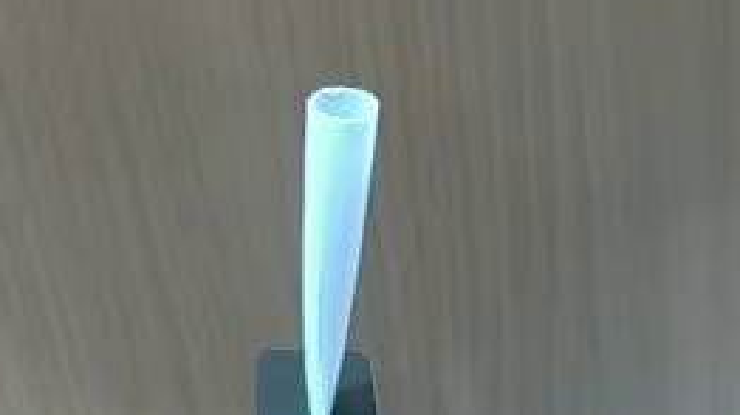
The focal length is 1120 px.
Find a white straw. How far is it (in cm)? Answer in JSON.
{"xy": [343, 114], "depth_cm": 16.2}
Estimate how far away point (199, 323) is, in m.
0.269
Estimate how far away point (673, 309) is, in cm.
33.4
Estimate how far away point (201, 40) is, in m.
0.248
